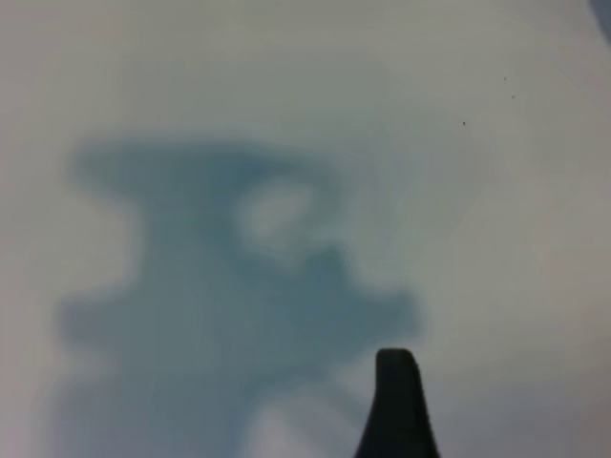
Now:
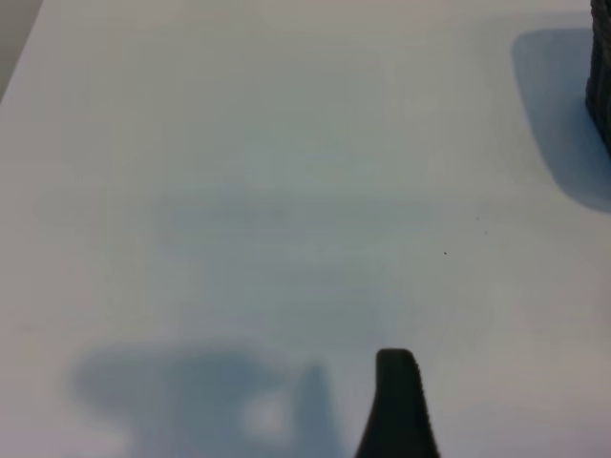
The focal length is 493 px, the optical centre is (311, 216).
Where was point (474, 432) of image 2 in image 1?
[487, 381]
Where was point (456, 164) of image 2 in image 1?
[494, 54]
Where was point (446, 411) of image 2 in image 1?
[459, 359]
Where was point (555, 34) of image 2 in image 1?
out of view
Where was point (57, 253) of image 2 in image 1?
[6, 171]
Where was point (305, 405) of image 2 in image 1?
[305, 351]
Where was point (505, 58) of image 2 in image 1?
out of view
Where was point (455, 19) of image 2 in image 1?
out of view
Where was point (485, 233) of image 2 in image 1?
[521, 147]
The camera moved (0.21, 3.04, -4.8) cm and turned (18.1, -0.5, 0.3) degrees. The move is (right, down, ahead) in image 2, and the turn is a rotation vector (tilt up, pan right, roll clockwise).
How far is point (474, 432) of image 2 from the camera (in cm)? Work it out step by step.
Same point in image 1: (487, 381)
Lens distortion: small
Corrected for the turn = (487, 381) rotated by (-18.1, 0.5, -0.3) degrees = (526, 582)
Shift in y = 582 - 432 = 150 px
Pixels from centre = 582 - 216 = 366 px
Depth = (focal length × move down - pixels from centre × move ahead) / shift = (493 × 3.04 - 366 × (-4.8)) / 150 = (1498.72 - (-1756.8)) / 150 = 3255.52 / 150 = 21.7 cm
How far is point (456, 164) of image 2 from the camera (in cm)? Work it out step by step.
Same point in image 1: (494, 54)
Lens distortion: small
Corrected for the turn = (494, 54) rotated by (-18.1, 0.5, -0.3) degrees = (489, 214)
Shift in y = 214 - 164 = 50 px
Pixels from centre = 214 - 216 = -2 px
Depth = (focal length × move down - pixels from centre × move ahead) / shift = (493 × 3.04 - (-2) × (-4.8)) / 50 = (1498.72 - 9.6) / 50 = 1489.12 / 50 = 29.8 cm
